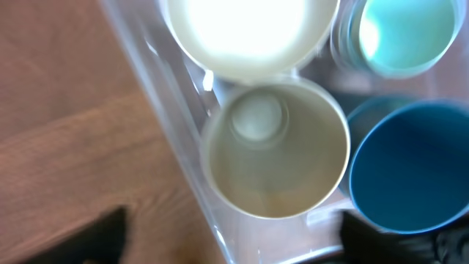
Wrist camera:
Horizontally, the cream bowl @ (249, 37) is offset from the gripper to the right.
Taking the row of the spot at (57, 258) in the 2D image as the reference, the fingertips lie above it.
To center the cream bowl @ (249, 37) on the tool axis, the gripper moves 0.017 m right and 0.050 m up.
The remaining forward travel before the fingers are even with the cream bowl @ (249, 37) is 0.238 m.
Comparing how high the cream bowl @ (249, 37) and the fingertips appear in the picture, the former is higher.
